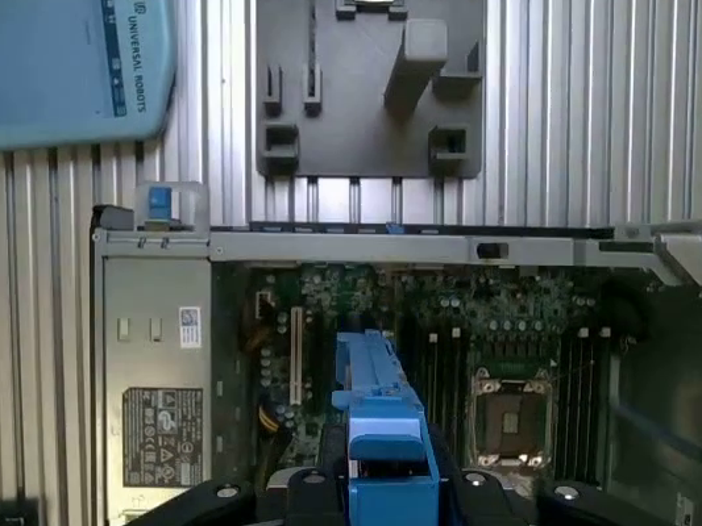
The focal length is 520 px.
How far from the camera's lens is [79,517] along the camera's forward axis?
0.49m

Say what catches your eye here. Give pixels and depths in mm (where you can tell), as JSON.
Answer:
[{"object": "CPU socket", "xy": [509, 421], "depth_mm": 474}, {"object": "disk", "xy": [377, 396]}, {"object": "pale blue pendant", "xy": [42, 46], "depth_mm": 444}, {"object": "silver supply box", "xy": [161, 396], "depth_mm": 317}, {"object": "board", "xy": [515, 317], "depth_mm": 474}, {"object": "open case", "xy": [449, 242], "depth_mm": 318}]

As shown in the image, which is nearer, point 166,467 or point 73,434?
point 166,467

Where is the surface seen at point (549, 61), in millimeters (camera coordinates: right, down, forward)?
(185, -188, 489)

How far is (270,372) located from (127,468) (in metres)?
0.16

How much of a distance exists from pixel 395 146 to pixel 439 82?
67 mm

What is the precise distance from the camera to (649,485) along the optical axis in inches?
16.24

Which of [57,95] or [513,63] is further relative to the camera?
[513,63]

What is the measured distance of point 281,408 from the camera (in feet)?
1.51

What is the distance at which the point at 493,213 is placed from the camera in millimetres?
490

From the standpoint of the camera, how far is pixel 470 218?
0.49 metres

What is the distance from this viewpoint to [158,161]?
473mm

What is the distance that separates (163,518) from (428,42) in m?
0.33

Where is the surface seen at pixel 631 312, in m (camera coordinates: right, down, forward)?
(0.239, 0.042, 0.441)

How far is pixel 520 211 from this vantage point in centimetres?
49.1

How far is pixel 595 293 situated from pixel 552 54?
226 mm

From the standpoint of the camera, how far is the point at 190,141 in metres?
0.47
